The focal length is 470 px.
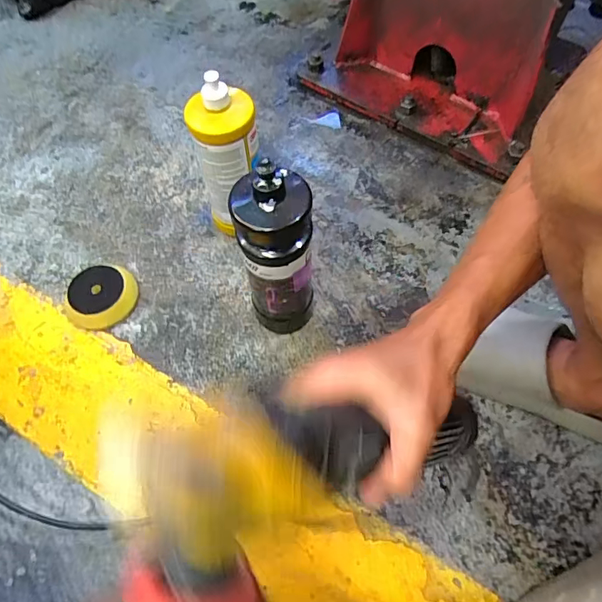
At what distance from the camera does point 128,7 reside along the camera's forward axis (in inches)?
38.57

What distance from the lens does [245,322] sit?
2.122 ft

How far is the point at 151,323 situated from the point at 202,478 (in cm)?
45.7

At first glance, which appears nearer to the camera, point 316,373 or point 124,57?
point 316,373

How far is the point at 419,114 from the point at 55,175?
62.2 centimetres

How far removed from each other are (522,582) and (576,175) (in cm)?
46.3

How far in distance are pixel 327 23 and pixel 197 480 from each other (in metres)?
0.996

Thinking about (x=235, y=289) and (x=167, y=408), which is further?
(x=235, y=289)

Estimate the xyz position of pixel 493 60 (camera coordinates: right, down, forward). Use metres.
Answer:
(0.311, -0.390, 0.763)

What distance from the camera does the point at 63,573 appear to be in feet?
1.691

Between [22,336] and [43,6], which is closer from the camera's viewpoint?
[22,336]

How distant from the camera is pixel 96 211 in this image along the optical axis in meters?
0.737

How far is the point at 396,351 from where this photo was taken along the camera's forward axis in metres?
0.332

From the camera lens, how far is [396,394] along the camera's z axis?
309 mm

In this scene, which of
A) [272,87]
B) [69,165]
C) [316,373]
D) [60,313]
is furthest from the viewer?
[272,87]

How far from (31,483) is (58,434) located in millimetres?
60

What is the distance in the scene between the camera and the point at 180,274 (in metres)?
0.682

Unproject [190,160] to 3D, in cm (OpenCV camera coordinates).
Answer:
(-18.7, -23.6, 78.3)

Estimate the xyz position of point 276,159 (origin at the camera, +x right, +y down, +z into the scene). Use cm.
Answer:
(-4.2, -24.1, 79.6)

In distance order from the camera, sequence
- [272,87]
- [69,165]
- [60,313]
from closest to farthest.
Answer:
[60,313]
[69,165]
[272,87]

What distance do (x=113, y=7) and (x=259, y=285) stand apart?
84.0 centimetres

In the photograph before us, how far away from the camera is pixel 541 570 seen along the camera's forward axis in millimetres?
505

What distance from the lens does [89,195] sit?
0.750m
